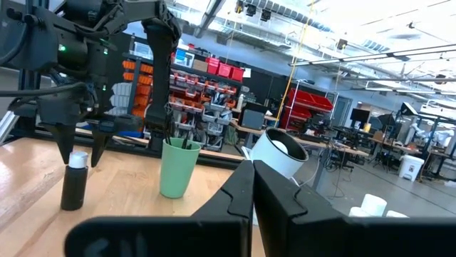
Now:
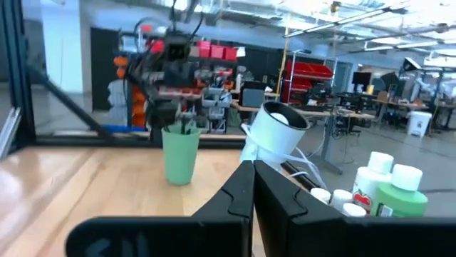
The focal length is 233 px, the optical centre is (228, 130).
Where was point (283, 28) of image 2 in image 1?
[291, 57]
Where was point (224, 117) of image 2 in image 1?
[221, 134]
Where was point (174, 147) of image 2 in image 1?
[172, 159]
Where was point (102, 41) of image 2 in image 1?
[117, 43]
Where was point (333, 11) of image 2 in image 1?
[339, 48]
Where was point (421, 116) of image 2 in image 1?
[414, 160]
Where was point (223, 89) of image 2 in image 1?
[225, 107]
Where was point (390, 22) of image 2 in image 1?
[392, 66]
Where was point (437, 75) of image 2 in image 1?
[432, 123]
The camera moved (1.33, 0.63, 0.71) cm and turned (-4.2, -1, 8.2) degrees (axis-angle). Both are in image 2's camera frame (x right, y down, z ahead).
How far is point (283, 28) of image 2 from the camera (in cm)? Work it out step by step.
Same point in image 1: (291, 57)
Lens distortion: small
With the camera's turn undone = (291, 57) rotated by (4.2, 1, -8.2) degrees = (285, 29)
Parallax in x = 285 - 283 = 2 px, too small to triangulate
Depth by eye ~ 475.4 cm
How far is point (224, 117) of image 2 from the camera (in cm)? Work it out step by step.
Same point in image 1: (221, 134)
Lens distortion: small
With the camera's turn undone = (221, 134) rotated by (4.2, 1, -8.2) degrees = (224, 118)
Parallax in y = 118 - 117 = 1 px, too small to triangulate
Depth by eye ~ 238.9 cm
